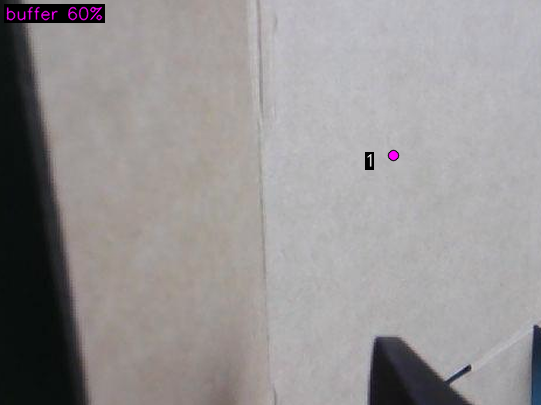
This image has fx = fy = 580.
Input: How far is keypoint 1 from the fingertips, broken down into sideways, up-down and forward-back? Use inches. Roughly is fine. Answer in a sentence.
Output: Keypoint 1 is 2 inches right, 1 inch up and 4 inches forward.
